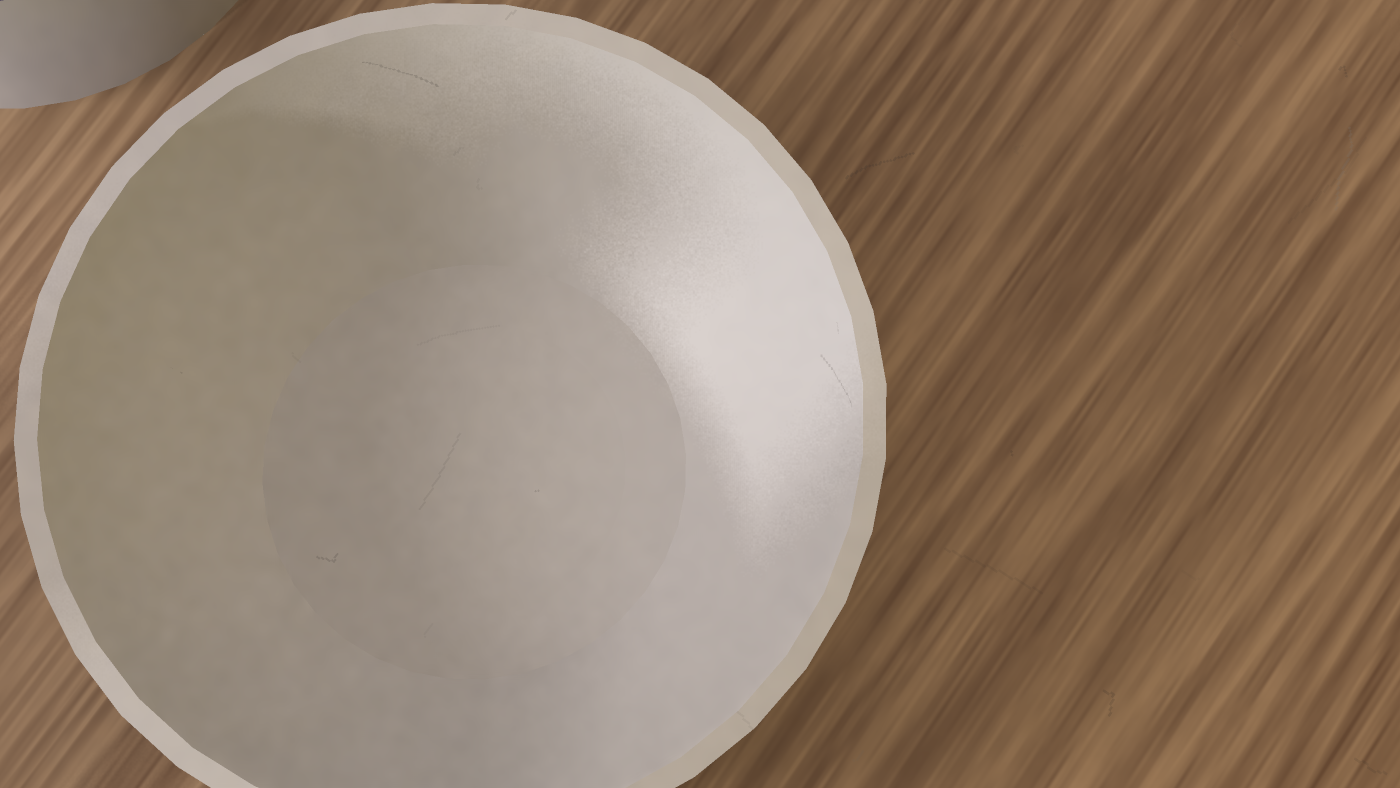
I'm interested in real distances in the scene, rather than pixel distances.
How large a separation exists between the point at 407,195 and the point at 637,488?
2.10 inches

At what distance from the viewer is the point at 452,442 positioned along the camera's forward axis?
0.37 meters

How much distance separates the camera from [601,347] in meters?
0.38

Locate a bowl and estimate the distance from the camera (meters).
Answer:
(451, 414), 0.374 meters

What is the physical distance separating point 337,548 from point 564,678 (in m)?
0.04

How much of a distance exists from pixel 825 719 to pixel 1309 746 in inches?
2.69

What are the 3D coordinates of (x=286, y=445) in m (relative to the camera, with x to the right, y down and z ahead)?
(-0.059, 0.007, 0.373)

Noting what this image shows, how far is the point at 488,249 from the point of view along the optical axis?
378 millimetres

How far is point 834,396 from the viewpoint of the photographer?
0.35m

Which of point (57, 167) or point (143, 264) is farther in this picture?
point (57, 167)

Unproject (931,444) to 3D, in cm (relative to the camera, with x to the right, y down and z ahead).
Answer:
(3.4, 0.7, 37.7)

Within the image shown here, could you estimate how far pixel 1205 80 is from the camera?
0.39 metres

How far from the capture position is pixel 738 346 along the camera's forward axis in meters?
0.37

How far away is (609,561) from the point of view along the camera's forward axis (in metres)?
0.37

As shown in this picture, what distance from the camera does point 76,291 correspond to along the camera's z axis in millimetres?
344

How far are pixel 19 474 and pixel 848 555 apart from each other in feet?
0.35
